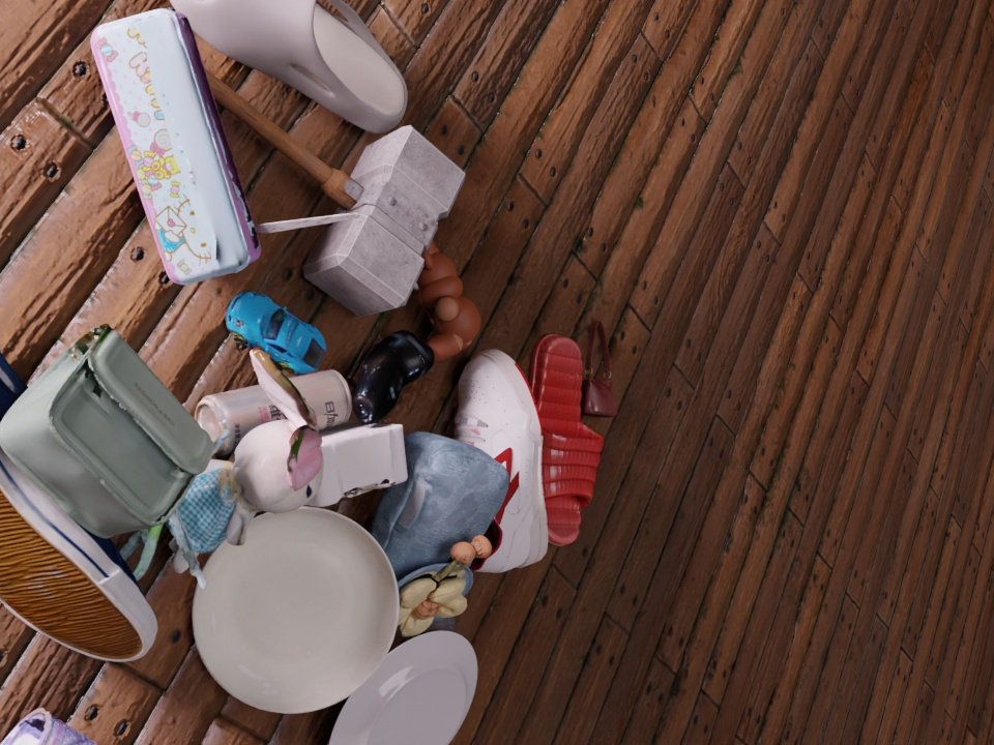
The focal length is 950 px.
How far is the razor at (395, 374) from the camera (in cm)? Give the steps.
Edge pixels: (423, 341), (354, 417)
True span parallel to the image plane ≈ 9.8 cm
Span in the image = √((423 - 354)² + (417 - 341)²) = 103 px
Depth = focal length · true span / span in the image = 950 · 9.8 / 103 = 90.4 cm
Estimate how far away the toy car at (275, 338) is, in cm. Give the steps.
Edge pixels: (229, 303), (321, 363)
True span parallel to the image plane ≈ 10.1 cm
Span in the image = √((321 - 229)² + (363 - 303)²) = 110 px
Depth = focal length · true span / span in the image = 950 · 10.1 / 110 = 87.2 cm
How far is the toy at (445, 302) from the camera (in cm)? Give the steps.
Edge pixels: (433, 243), (453, 357)
True span parallel to the image plane ≈ 11.9 cm
Span in the image = √((453 - 433)² + (357 - 243)²) = 116 px
Depth = focal length · true span / span in the image = 950 · 11.9 / 116 = 97.5 cm
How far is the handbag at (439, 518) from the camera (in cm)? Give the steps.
Edge pixels: (460, 441), (400, 590)
True span parallel to the image plane ≈ 15.4 cm
Span in the image = √((460 - 400)² + (590 - 441)²) = 161 px
Depth = focal length · true span / span in the image = 950 · 15.4 / 161 = 90.9 cm
